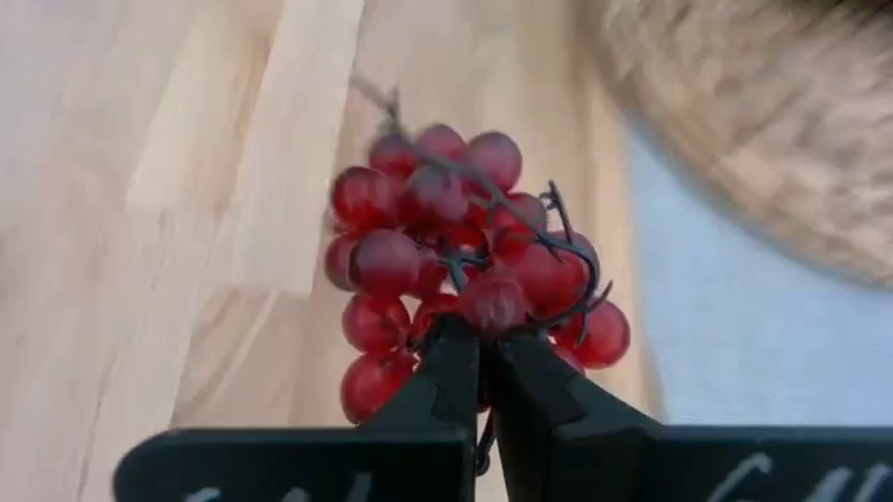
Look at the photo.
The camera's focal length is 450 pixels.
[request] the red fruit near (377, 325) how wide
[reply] 1.7 centimeters
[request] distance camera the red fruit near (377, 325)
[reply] 11.0 centimeters
